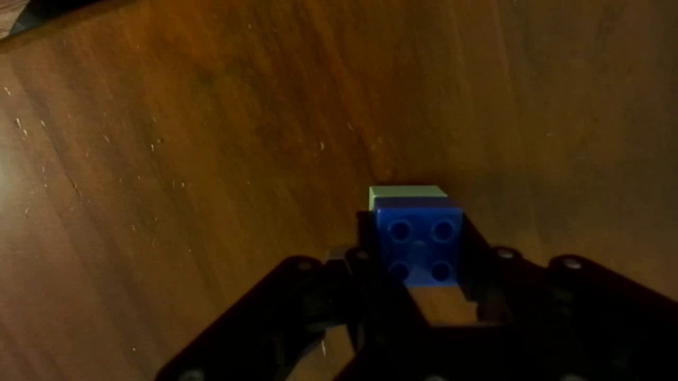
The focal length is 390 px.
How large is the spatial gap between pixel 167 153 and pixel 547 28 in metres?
0.181

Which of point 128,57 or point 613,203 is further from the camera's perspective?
point 613,203

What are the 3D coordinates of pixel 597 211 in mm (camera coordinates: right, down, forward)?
(129, 9, 197)

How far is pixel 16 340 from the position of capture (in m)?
0.203

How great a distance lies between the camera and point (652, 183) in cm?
19.3

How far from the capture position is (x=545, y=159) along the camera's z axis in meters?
0.188

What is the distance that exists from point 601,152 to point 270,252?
169 millimetres

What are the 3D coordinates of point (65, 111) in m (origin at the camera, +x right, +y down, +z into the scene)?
(-0.123, -0.036, 0.174)

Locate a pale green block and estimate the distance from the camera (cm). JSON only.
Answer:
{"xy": [405, 191], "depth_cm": 17.2}

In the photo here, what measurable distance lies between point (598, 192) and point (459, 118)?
8.2 cm

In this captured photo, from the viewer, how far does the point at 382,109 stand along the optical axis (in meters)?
0.179

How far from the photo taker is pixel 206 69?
6.76 inches

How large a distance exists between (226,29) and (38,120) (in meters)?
0.094

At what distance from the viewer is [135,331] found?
0.672 ft

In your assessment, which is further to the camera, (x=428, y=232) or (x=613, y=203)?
(x=613, y=203)

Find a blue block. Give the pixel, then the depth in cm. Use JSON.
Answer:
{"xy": [419, 245], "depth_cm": 14.6}

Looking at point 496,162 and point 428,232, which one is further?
point 496,162

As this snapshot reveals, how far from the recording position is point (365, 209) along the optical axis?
0.191 meters

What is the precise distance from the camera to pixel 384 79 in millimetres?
175
